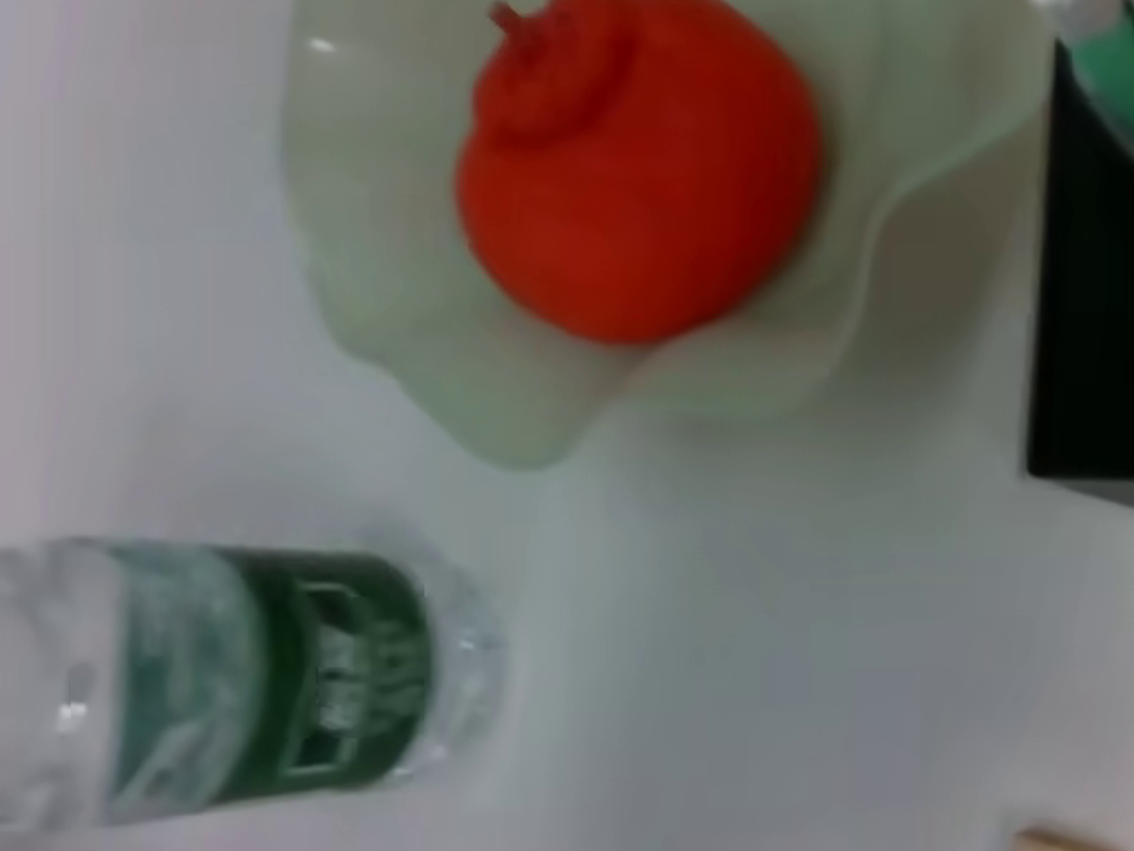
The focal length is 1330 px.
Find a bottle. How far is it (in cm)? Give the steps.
Pixel: (184, 679)
Edges: (252, 549), (252, 799)
Apparent span = 799 - 549 = 250 px
True span ≈ 5.4 cm
Depth = focal length × true span / apparent span = 1330 × 5.4 / 250 = 28.7 cm
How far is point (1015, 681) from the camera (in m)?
0.285
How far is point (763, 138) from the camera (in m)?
0.303
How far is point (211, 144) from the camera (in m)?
0.466
